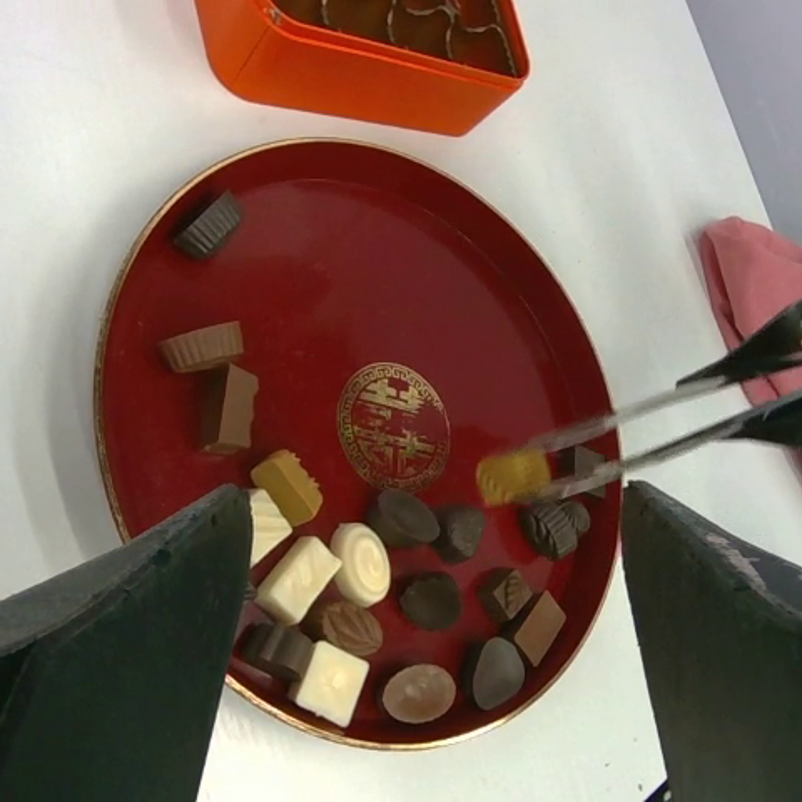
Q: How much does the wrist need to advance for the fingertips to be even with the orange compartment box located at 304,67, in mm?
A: Estimated 281 mm.
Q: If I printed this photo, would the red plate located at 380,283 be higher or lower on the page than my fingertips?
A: The red plate located at 380,283 is higher in the photo.
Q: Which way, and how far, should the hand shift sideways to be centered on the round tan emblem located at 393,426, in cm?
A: About 2.2 cm to the left, I think.
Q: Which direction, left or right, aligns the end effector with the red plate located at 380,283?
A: left
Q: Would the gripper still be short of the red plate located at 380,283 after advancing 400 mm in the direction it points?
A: Nope.
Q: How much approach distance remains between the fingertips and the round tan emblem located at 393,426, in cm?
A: The round tan emblem located at 393,426 is 14.7 cm ahead.
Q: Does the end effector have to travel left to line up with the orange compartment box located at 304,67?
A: Yep.
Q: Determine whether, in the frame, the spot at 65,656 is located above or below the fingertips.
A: In the frame, the spot at 65,656 is below the fingertips.
